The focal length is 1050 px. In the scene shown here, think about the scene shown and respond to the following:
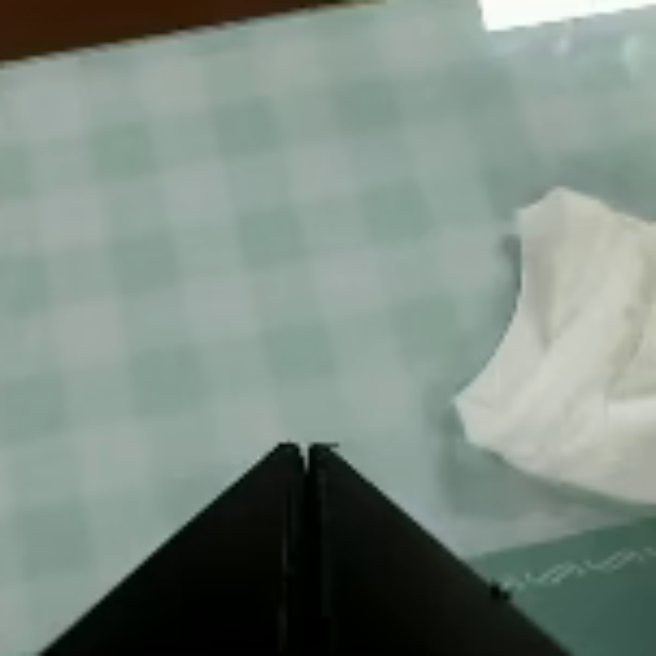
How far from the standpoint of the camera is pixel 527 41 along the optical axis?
0.669 metres

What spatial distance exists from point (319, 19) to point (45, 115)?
185mm

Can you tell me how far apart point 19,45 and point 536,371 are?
38.4 cm

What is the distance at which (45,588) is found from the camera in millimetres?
560

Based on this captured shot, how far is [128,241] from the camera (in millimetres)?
623

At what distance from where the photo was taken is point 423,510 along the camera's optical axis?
576mm

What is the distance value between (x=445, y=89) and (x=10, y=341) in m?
0.307

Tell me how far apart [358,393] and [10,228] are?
231 mm

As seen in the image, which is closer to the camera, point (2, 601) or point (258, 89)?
point (2, 601)

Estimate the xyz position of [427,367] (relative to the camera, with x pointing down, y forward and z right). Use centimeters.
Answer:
(2.2, 60.1, 5.7)

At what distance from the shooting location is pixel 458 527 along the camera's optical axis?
1.880 ft

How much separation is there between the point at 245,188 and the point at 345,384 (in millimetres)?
137

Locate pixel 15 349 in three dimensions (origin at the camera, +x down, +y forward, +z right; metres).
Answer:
(0.013, 0.601, -0.181)

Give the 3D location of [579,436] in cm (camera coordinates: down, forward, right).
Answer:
(6.1, 59.0, 14.2)

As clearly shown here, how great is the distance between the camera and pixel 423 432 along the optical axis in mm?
589

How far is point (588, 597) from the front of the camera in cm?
56.2

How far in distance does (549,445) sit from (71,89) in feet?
1.196

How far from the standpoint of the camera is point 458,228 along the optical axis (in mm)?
628

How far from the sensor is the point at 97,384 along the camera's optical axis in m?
0.595
